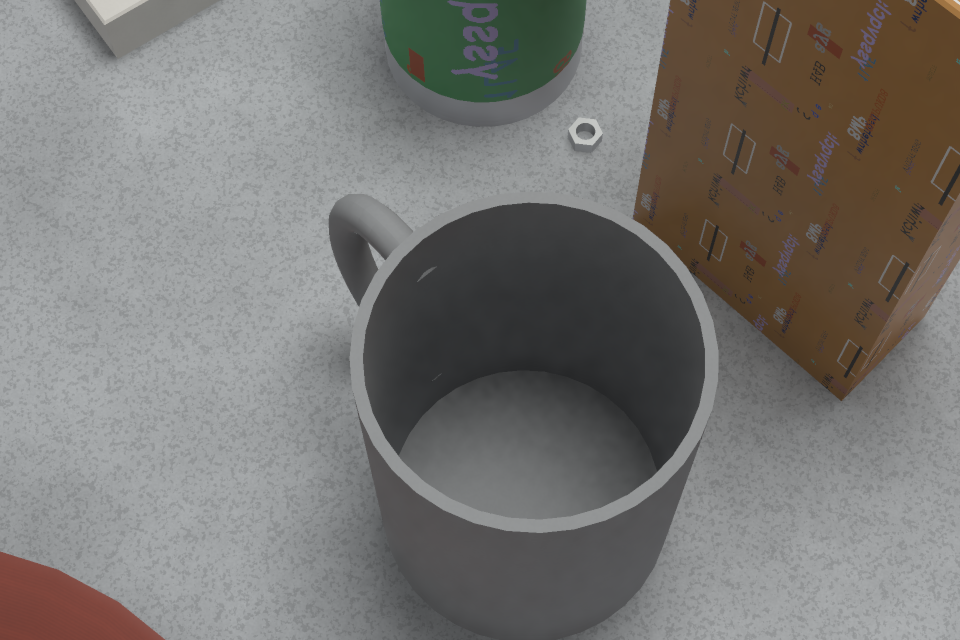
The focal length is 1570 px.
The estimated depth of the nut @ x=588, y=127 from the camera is fifty centimetres.
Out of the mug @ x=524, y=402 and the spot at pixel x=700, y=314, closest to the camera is the spot at pixel x=700, y=314.
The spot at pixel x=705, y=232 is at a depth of forty-six centimetres.
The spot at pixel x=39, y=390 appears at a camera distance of forty-seven centimetres.
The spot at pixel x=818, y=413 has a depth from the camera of forty-seven centimetres.
